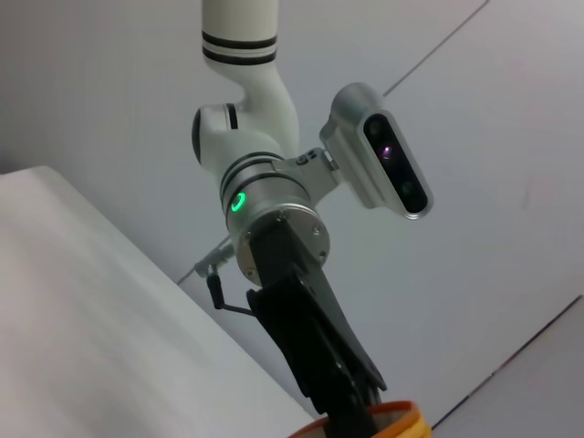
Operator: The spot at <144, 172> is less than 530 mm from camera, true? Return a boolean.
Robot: False
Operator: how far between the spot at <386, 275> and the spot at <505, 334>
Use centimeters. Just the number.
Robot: 22.3
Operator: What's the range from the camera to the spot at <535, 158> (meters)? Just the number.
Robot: 0.815
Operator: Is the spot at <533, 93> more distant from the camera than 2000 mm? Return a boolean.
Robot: False
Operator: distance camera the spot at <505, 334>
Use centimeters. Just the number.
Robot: 88.7
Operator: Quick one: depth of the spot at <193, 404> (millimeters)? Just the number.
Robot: 590
